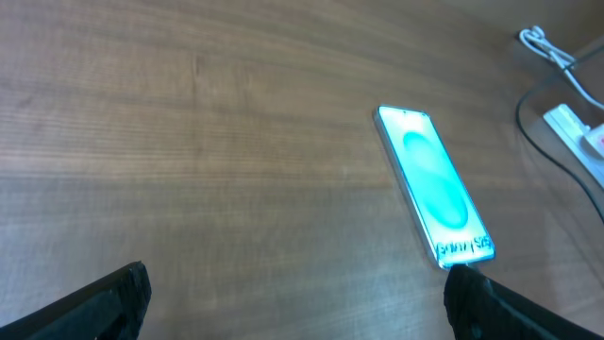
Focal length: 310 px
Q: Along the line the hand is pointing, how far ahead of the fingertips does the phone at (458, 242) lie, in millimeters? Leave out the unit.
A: 114
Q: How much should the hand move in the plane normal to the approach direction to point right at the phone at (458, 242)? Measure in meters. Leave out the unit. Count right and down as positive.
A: +0.120, +0.079
